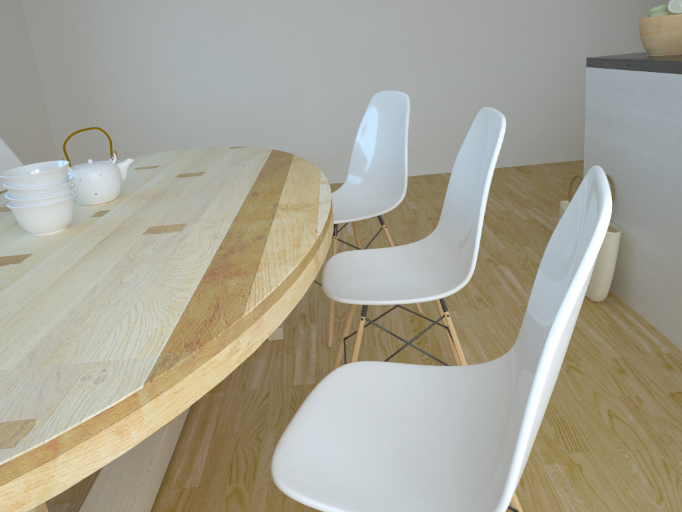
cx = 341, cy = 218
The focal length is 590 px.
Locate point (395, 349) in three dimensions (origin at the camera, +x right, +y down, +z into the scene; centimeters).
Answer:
(20, 48, 218)

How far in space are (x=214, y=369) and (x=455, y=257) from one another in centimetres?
100

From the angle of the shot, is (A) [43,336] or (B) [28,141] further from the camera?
(B) [28,141]

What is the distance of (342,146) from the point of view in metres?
4.86

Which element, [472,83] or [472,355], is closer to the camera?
[472,355]

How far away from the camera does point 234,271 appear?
105 centimetres

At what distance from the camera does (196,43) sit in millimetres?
4608

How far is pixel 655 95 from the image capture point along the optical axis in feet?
6.61

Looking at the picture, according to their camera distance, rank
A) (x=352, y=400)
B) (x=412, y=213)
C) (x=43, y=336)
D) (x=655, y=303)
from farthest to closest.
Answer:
(x=412, y=213) > (x=655, y=303) > (x=352, y=400) > (x=43, y=336)

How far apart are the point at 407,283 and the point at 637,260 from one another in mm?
1127

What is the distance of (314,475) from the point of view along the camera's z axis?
902mm

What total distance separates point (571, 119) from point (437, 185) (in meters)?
1.30

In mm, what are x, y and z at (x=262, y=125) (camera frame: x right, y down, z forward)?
(-637, -757, 4797)

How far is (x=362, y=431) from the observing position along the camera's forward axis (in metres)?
1.02

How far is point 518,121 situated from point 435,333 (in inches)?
120

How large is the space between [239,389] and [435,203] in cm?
238

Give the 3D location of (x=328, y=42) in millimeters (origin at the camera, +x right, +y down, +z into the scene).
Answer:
(-102, -1383, 4625)

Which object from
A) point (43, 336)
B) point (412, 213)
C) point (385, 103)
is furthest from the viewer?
point (412, 213)

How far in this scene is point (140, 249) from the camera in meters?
1.22

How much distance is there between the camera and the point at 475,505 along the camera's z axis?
31.4 inches

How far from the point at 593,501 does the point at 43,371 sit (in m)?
1.27

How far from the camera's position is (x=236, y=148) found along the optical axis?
2451 millimetres

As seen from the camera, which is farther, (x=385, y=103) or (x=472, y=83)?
(x=472, y=83)
